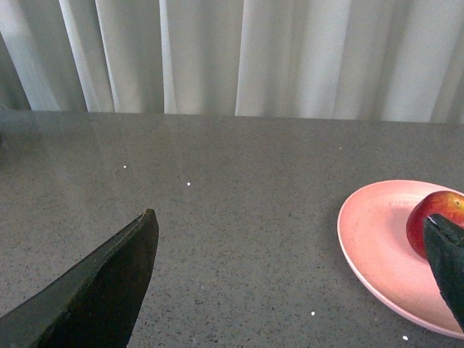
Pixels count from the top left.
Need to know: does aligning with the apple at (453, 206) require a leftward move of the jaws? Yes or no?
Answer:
no
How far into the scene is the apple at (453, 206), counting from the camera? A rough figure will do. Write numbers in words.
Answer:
three hundred fifty-seven millimetres
